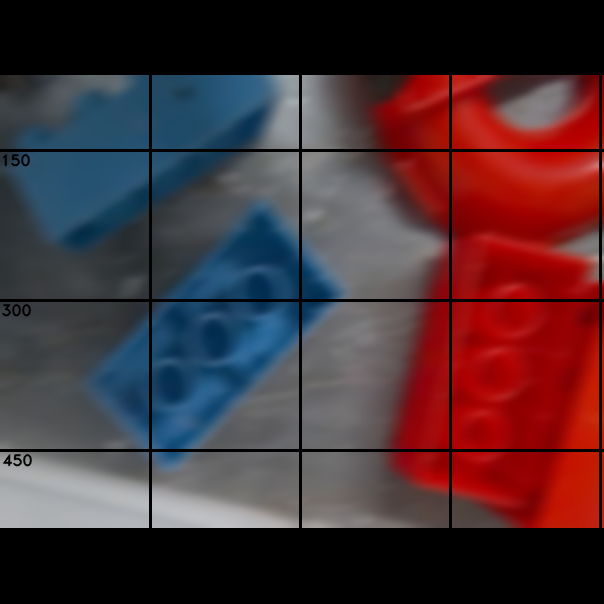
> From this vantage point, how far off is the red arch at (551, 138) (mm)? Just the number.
176
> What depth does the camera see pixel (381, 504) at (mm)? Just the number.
171
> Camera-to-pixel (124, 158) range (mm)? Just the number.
128
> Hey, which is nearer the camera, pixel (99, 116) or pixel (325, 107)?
pixel (99, 116)
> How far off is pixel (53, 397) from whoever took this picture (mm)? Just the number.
150
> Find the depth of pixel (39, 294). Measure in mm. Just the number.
151
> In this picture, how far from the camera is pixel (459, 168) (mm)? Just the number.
165
